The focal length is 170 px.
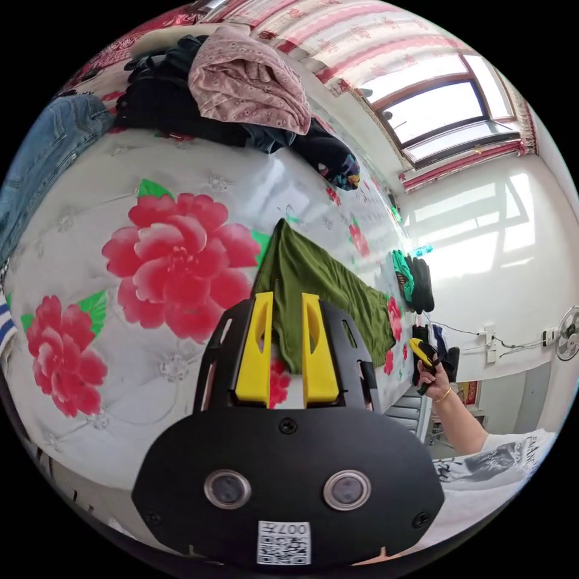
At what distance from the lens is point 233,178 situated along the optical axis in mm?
242

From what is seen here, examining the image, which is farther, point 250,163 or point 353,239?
point 353,239

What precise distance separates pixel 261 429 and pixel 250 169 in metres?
0.373

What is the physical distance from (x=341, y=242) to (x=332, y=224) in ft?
0.183

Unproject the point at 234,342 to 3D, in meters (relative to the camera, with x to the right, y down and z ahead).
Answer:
(-0.029, 0.024, 0.081)

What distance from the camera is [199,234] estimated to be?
18.9 centimetres

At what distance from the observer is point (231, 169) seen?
9.56 inches

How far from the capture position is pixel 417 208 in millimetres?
1420

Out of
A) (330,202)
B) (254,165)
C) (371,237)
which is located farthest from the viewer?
(371,237)

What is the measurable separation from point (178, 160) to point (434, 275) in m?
1.822

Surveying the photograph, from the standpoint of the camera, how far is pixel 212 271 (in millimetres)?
192

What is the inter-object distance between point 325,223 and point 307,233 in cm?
9.6

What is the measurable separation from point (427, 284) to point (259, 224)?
87.8 centimetres

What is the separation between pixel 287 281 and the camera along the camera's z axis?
263 millimetres

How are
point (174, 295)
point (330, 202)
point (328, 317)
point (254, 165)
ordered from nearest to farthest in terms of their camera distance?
point (328, 317)
point (174, 295)
point (254, 165)
point (330, 202)

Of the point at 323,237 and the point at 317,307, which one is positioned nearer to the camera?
the point at 317,307

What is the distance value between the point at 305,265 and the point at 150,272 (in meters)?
0.228

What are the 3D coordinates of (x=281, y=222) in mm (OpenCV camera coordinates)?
(-19, -127, 288)

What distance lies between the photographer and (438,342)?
0.667 metres

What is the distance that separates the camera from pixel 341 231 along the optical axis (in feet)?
1.480

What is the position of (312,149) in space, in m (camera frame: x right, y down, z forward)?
(0.059, -0.427, 0.392)

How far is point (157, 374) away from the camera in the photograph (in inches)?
5.01

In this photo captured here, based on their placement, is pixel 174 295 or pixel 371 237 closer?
pixel 174 295
